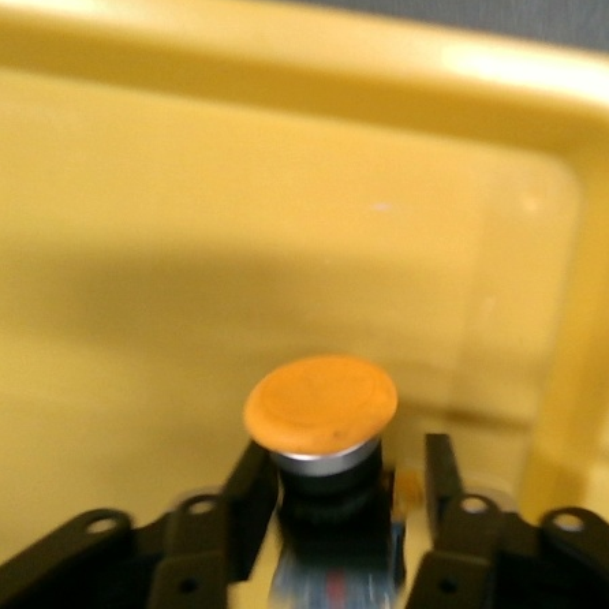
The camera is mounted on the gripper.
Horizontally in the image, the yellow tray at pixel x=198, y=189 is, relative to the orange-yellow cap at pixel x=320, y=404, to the left.
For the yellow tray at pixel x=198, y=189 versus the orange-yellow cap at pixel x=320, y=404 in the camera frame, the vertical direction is up.
